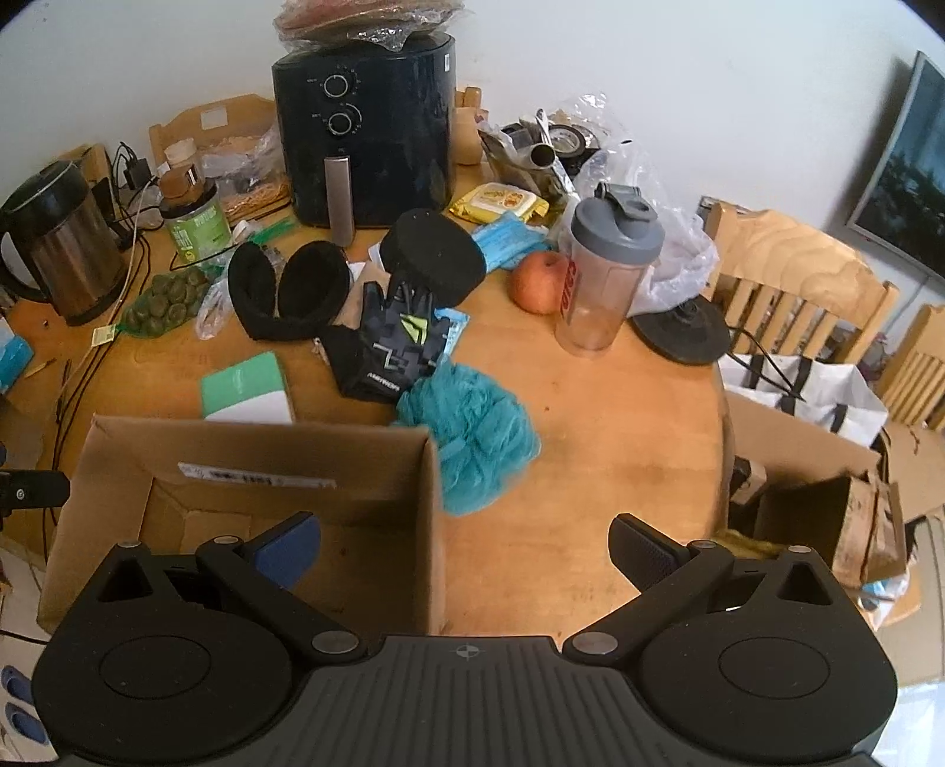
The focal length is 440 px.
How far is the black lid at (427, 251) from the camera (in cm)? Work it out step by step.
Real span ≈ 11.5 cm
Edges: (393, 225), (475, 287)
Apparent span = √((475 - 393)² + (287 - 225)²) = 103 px
Depth = focal length · real span / apparent span = 440 · 11.5 / 103 = 49.1 cm
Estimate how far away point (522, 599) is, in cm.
34.5
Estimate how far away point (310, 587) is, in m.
0.330
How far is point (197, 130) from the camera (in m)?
0.726
